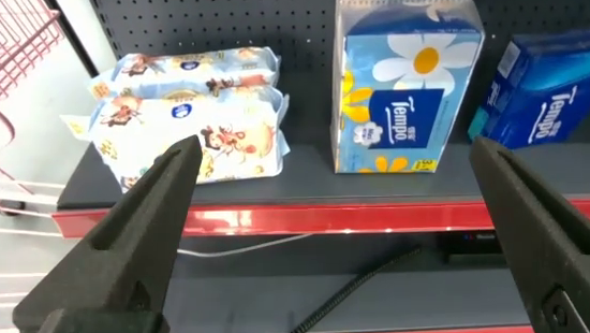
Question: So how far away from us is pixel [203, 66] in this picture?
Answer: 47.0 cm

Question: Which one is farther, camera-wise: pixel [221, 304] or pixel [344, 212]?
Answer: pixel [221, 304]

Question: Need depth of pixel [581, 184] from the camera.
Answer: 46.3 cm

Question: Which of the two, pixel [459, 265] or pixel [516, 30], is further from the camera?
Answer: pixel [459, 265]

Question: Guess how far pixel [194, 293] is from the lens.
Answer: 77.6 cm

